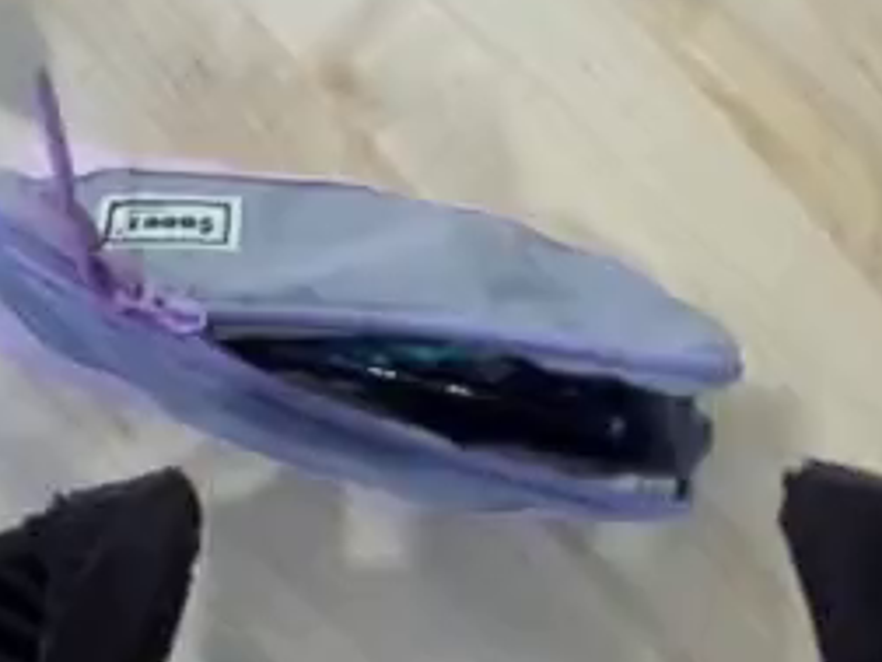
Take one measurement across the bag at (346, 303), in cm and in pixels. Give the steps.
Physical size: about 7.9 cm
Endpoints: (299, 464), (378, 195)
Size in pixels = sqrt((378 - 299)^2 + (464 - 195)^2) = 280 px
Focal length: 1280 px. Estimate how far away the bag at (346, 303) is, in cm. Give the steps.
Depth = focal length * physical size / size in pixels = 1280 * 7.9 / 280 = 36.1 cm
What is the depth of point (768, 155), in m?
0.427
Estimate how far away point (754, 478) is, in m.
0.432
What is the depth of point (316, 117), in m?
0.410
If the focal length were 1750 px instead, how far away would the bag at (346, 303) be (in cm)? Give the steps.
Depth = focal length * physical size / size in pixels = 1750 * 7.9 / 280 = 49.4 cm
